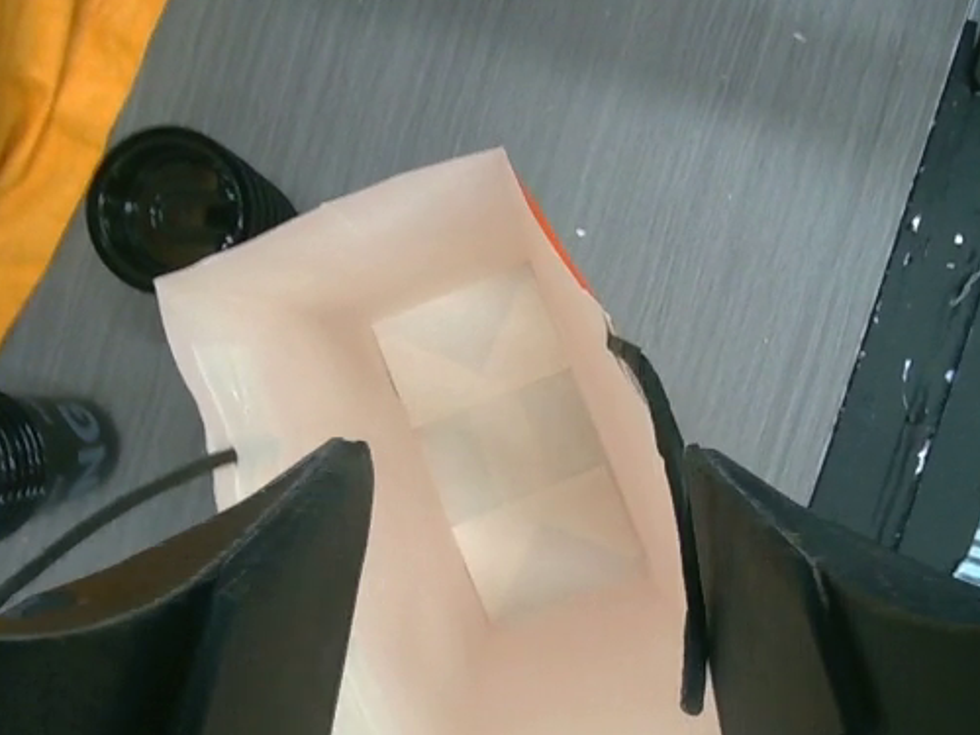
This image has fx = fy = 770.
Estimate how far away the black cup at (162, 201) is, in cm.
41.0
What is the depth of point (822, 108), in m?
0.48
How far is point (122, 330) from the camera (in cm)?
49.7
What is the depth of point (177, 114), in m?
0.50
